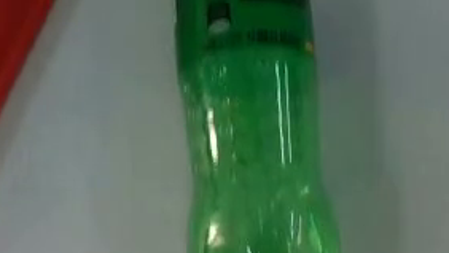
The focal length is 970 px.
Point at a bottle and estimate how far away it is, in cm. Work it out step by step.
Location: (261, 220)
Endpoints: (176, 45), (313, 36)
Size in the image = √((313 - 176)² + (45 - 36)²) = 137 px
Actual size ≈ 5.7 cm
Depth = focal length · actual size / size in the image = 970 · 5.7 / 137 = 40.4 cm
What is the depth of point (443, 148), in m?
0.428
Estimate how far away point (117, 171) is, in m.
0.437
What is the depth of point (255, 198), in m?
0.371
